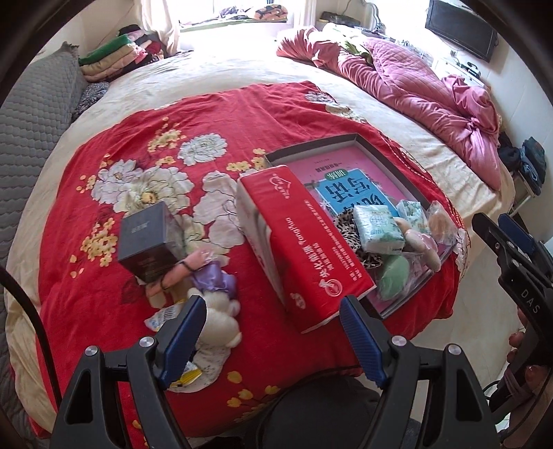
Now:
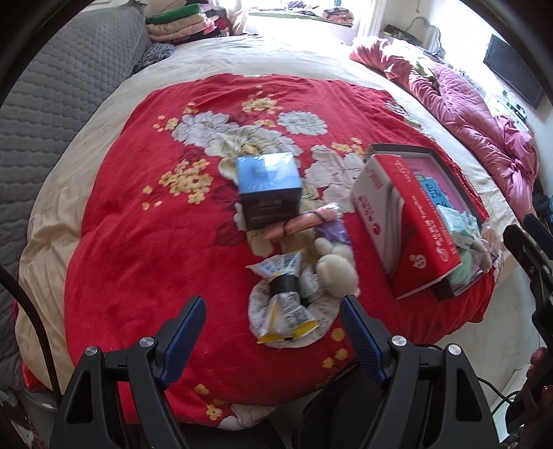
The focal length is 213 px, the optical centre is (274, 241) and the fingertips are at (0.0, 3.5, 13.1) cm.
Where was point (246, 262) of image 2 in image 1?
[145, 316]
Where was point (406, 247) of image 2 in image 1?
[284, 283]
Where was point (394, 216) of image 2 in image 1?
[266, 247]
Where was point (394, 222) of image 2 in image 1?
[268, 254]
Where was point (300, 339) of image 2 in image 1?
[190, 386]
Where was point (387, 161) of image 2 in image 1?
[257, 181]
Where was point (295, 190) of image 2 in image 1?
[160, 246]
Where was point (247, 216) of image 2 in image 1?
[138, 274]
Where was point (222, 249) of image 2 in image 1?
[127, 306]
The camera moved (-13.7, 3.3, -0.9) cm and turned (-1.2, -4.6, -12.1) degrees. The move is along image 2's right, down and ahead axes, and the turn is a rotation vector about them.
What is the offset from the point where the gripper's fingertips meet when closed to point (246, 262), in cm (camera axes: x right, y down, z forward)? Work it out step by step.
Match in image 1: (145, 316)
Lens distortion: too large to triangulate
Estimated depth ~ 26.2 cm
Right of the camera = (x - centre x) * depth / focal length = (246 - 274) * 26.2 / 213 = -3.4 cm
Down from the camera = (y - centre y) * depth / focal length = (262 - 241) * 26.2 / 213 = 2.6 cm
Offset = (right, down, depth) - fingertips = (-3.4, 2.6, 26.2) - (0.0, 3.5, 13.1) = (-3.4, -0.9, 13.1) cm
Between the fingers? no
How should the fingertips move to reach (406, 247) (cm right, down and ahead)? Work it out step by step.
Match in image 1: (284, 283)
Lens distortion: too large to triangulate
Estimated depth ~ 21.5 cm
Right of the camera ~ 15.5 cm
Down from the camera ~ 0.7 cm
Offset = (right, down, depth) - fingertips = (15.5, 0.7, 21.5) - (0.0, 3.5, 13.1) = (15.5, -2.8, 8.4) cm
Between the fingers? no
